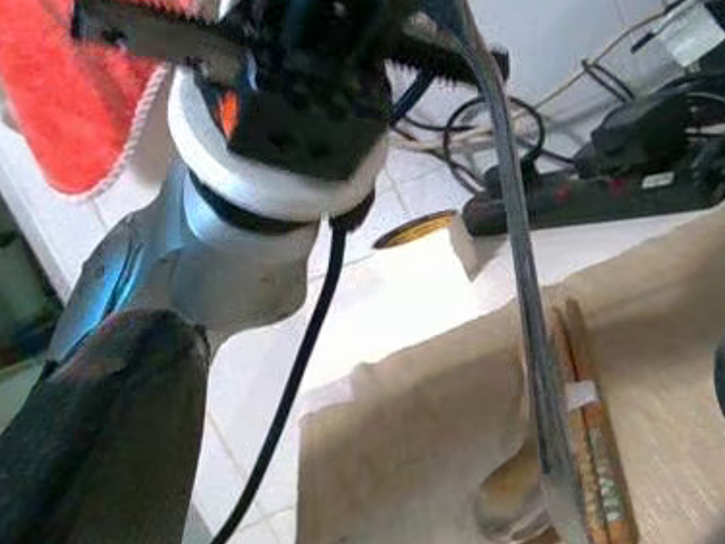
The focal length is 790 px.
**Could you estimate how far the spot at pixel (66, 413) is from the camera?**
Approximately 73 millimeters

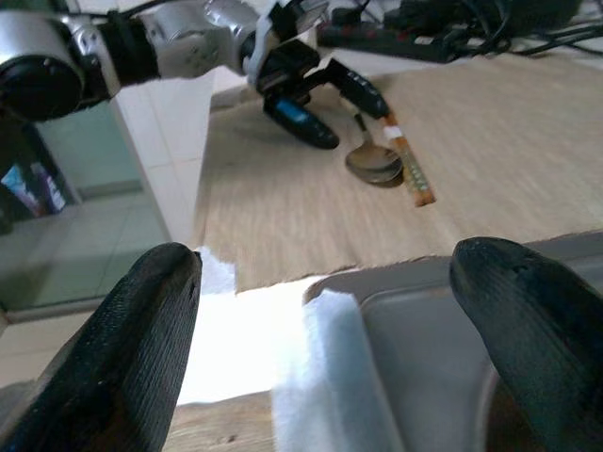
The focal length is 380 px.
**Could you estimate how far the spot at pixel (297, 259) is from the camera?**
Approximately 219 millimeters

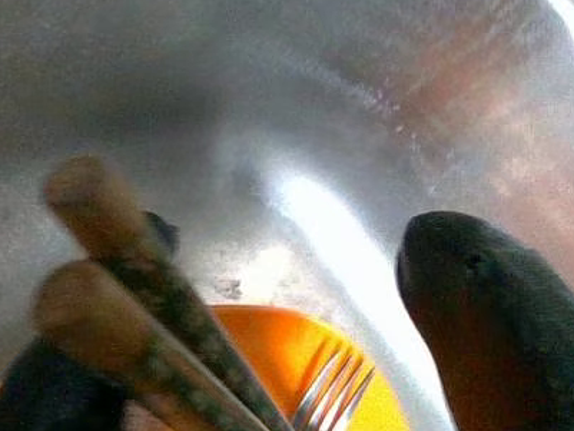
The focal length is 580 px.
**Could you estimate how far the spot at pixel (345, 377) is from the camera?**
Approximately 209 millimeters

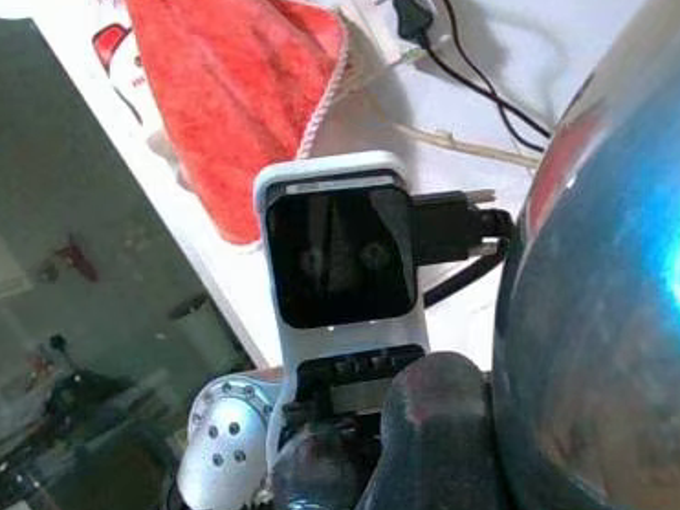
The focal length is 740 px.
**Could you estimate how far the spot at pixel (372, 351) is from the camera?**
Approximately 220 millimeters

